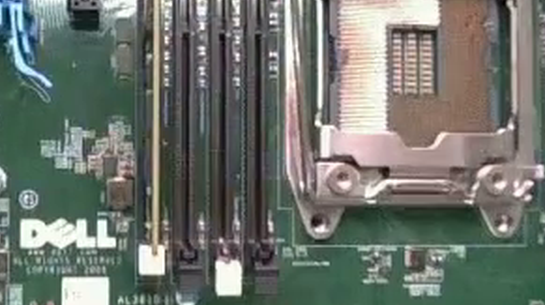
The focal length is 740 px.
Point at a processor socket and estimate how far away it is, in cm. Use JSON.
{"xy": [409, 21], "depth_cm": 21.7}
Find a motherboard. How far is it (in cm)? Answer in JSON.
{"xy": [167, 87], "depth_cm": 21.1}
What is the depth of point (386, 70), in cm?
21.7
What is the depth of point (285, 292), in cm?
21.5
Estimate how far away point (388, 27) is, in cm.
21.7
